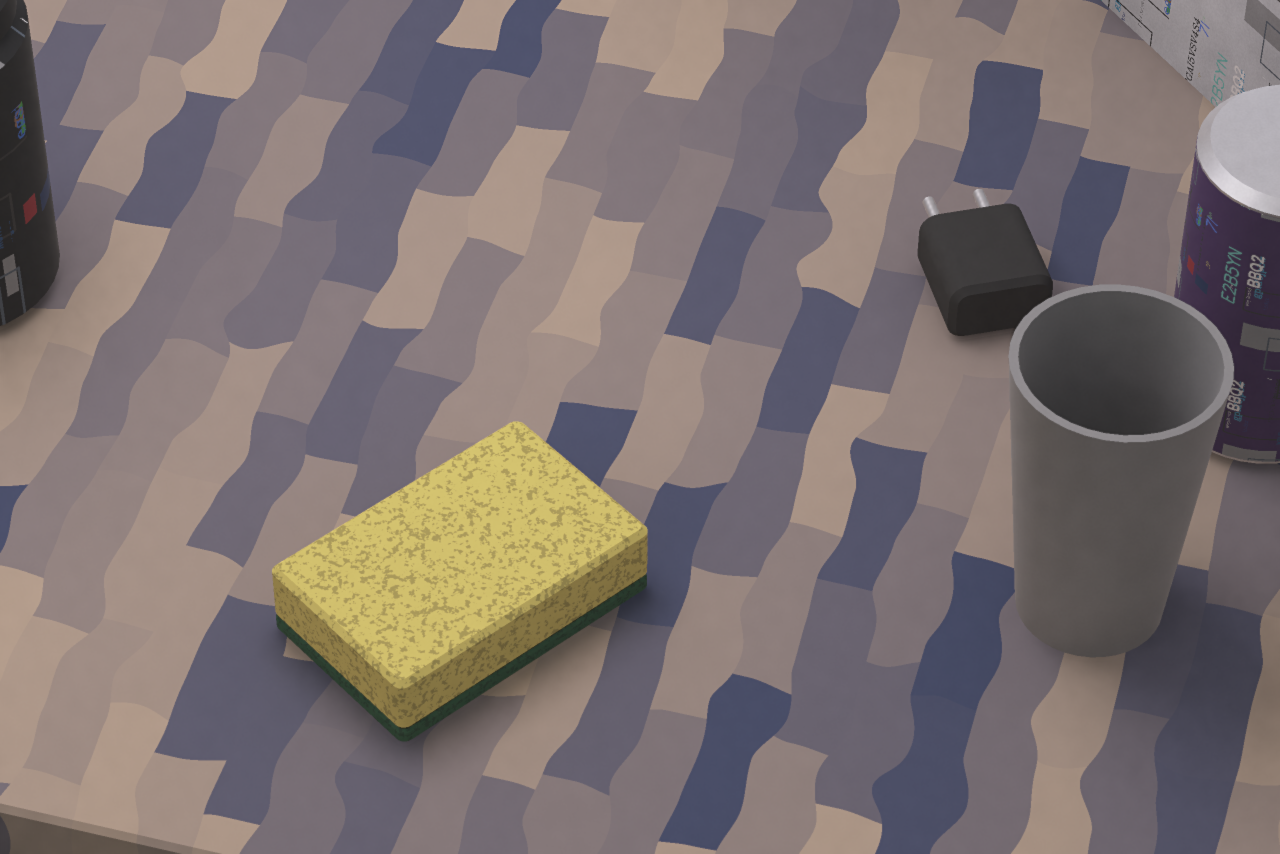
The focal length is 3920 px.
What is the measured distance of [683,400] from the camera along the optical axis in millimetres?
1373

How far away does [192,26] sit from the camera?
151.3 cm

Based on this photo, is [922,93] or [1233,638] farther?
[922,93]

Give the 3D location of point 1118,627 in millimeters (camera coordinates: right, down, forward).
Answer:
(156, 65, 1280)

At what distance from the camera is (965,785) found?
1.253 m

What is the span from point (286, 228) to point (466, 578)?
0.699ft

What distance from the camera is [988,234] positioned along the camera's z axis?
1.398 m

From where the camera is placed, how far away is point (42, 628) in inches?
51.05

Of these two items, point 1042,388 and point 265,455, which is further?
point 265,455

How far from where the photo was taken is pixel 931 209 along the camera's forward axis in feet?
4.666

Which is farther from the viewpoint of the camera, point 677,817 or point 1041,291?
point 1041,291

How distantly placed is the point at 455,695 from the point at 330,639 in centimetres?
4.4

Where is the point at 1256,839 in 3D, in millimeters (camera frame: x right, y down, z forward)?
(195, 130, 1239)

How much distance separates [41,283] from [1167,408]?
0.405 metres

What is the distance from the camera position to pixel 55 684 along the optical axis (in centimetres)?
128.0

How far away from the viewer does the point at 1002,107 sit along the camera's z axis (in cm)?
148.4

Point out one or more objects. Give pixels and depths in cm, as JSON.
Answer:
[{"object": "cup", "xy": [1104, 486], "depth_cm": 122.2}]

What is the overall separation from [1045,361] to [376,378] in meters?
0.253
